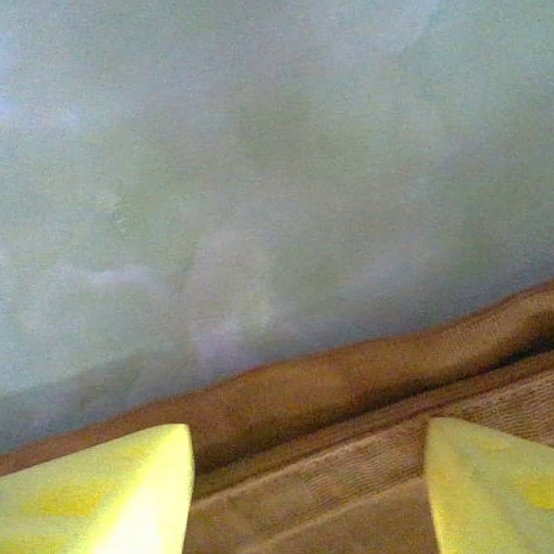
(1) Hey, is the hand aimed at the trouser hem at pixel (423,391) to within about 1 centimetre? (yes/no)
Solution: No.
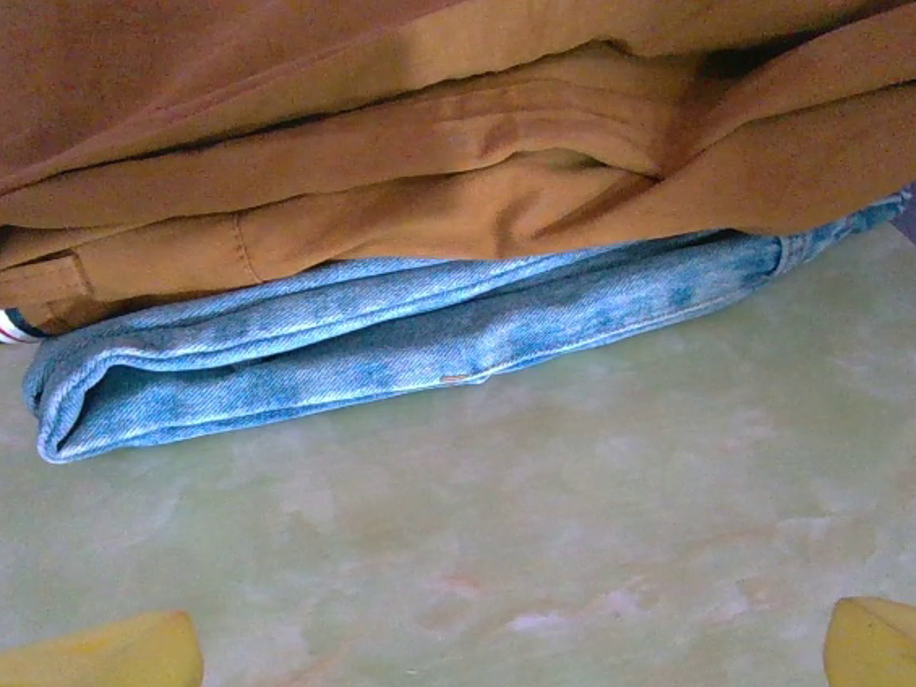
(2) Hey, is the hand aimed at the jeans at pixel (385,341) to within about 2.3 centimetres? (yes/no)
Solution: No.
